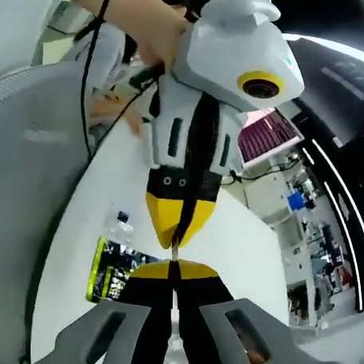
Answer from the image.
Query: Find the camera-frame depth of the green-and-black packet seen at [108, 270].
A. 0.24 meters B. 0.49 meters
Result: A.
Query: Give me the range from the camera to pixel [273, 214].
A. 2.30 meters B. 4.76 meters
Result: A.
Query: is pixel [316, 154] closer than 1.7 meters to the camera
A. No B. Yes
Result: A.
